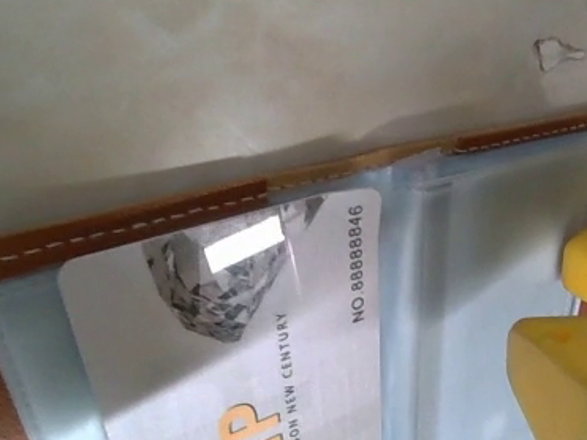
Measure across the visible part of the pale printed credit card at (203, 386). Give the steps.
Actual size ≈ 5.4 cm
Edges: (102, 414), (379, 340)
Size in pixels = sqrt((379 - 102)^2 + (414 - 340)^2) = 287 px
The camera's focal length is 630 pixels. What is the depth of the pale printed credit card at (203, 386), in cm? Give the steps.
Distance = focal length * actual size / size in pixels = 630 * 5.4 / 287 = 11.9 cm
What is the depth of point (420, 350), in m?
0.138
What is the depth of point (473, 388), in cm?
15.6
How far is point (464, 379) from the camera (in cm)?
15.2
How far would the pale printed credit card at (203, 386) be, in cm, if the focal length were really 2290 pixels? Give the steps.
Distance = focal length * actual size / size in pixels = 2290 * 5.4 / 287 = 43.1 cm
